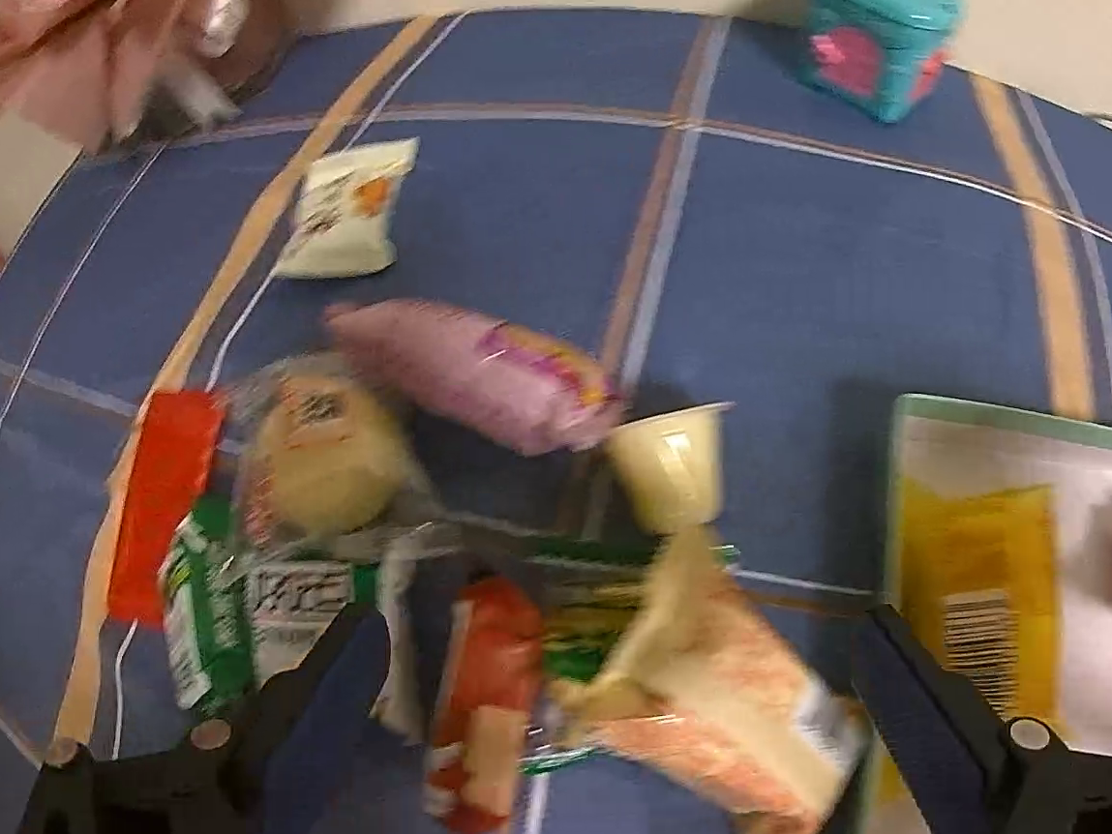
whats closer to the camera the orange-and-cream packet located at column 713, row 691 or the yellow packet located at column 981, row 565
That's the orange-and-cream packet.
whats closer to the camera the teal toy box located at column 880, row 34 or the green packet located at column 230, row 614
That's the green packet.
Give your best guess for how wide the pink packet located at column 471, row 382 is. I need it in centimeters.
It's about 3.6 centimeters across.
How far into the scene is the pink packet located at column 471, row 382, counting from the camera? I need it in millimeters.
179 millimeters.
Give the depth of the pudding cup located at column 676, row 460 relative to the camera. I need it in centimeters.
I'd estimate 18.3 centimeters.
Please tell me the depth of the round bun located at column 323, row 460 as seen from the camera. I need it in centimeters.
Estimated at 17.3 centimeters.
